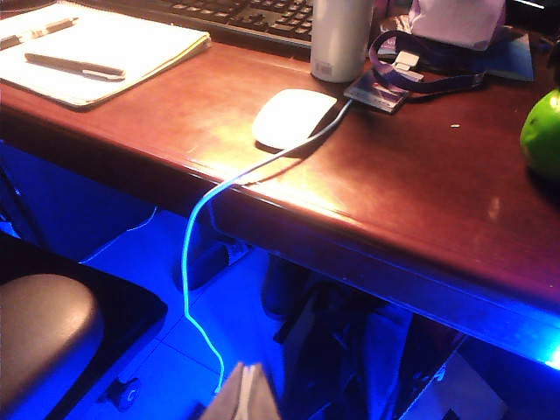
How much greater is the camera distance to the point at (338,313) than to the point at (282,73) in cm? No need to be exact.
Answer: 32 cm
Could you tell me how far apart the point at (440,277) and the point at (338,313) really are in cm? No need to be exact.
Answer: 56 cm
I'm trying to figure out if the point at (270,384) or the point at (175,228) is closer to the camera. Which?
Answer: the point at (270,384)
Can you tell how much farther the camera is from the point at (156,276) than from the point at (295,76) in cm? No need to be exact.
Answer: 74 cm
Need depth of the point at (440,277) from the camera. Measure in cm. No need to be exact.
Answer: 28 cm
